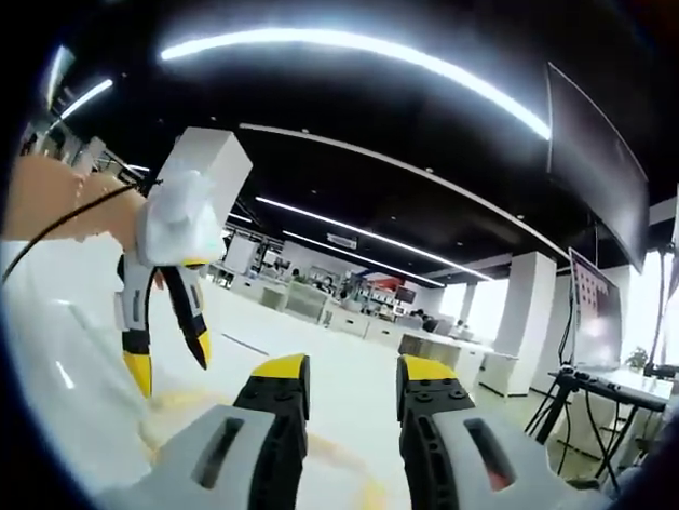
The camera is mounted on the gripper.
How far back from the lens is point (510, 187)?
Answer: 220.6 centimetres, roughly.
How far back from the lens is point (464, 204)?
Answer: 294.8 centimetres, roughly.
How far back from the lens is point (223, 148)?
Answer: 276.1 centimetres, roughly.
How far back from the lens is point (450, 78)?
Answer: 125.2 centimetres, roughly.
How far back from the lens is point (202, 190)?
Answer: 15.0 centimetres, roughly.
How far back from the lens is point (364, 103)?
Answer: 197.4 centimetres, roughly.
